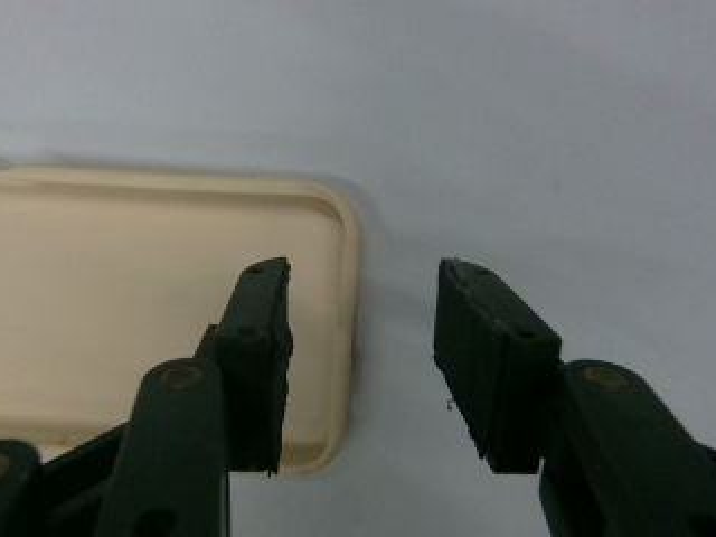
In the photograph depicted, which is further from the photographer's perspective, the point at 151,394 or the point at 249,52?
the point at 249,52

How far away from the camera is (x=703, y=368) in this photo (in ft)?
0.474

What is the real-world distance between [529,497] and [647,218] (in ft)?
0.285

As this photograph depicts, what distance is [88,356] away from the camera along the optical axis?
0.444 ft

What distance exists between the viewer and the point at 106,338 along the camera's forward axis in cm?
13.5

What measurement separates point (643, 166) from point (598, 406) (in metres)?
0.098

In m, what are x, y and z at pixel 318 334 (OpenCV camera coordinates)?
(-0.011, 0.019, 0.137)

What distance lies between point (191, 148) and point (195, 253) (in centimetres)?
2.9

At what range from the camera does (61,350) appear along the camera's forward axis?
13.5 centimetres

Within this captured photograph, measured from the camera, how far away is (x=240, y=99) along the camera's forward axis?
130mm

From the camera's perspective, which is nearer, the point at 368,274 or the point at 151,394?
the point at 151,394

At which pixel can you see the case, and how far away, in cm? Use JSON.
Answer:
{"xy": [72, 303], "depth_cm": 13.3}

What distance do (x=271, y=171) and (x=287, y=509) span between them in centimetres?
10.0

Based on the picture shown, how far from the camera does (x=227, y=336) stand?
0.234ft

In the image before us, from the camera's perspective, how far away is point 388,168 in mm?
134

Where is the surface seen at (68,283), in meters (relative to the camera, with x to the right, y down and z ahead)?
(-0.083, 0.004, 0.133)

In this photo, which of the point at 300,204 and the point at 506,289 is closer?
the point at 506,289

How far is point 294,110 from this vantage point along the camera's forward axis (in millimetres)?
131
